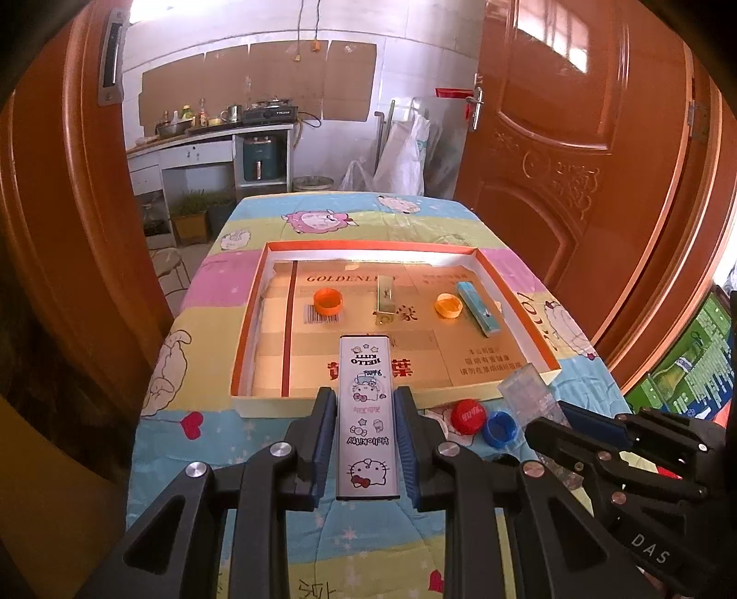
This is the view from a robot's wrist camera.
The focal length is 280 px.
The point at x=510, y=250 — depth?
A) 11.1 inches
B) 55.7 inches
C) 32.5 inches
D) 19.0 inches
D)
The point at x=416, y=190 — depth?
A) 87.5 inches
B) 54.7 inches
B)
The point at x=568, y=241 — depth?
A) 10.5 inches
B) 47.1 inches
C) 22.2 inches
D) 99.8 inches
C)
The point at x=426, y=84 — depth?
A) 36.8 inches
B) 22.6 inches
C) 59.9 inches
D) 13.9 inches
C)
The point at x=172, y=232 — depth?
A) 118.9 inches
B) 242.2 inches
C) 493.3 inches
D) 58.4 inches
D)
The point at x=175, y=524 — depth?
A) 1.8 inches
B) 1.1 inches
A)
